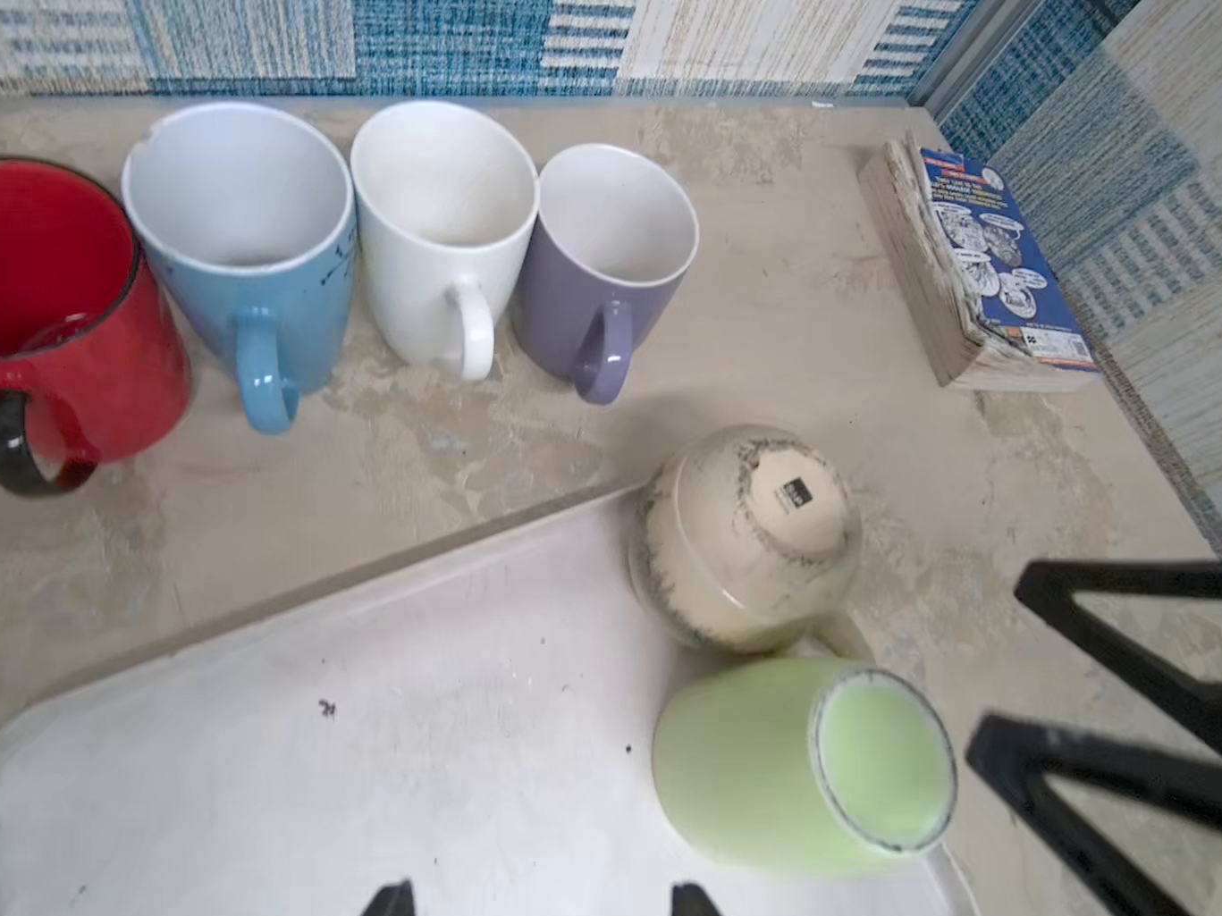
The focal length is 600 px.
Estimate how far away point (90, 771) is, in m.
0.24
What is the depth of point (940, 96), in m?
0.59
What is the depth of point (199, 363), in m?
0.31
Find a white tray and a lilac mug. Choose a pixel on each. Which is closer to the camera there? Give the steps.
White tray: at (185, 820), depth ~ 23.8 cm
Lilac mug: at (614, 239), depth ~ 35.5 cm
Depths: 23.8 < 35.5
Answer: white tray
